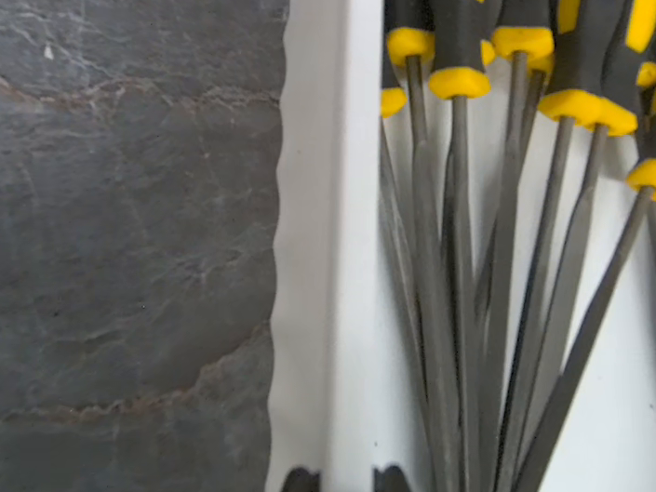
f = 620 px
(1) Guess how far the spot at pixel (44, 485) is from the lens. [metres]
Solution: 0.128m
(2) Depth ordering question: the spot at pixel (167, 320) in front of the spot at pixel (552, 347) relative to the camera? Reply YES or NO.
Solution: YES
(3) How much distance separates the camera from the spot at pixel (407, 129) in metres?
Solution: 0.162m
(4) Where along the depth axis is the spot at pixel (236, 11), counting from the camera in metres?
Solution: 0.150m
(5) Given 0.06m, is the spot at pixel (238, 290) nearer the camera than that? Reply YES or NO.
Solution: NO
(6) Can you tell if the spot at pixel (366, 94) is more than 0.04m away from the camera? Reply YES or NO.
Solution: YES
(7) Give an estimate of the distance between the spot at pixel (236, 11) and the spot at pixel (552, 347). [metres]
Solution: 0.117m
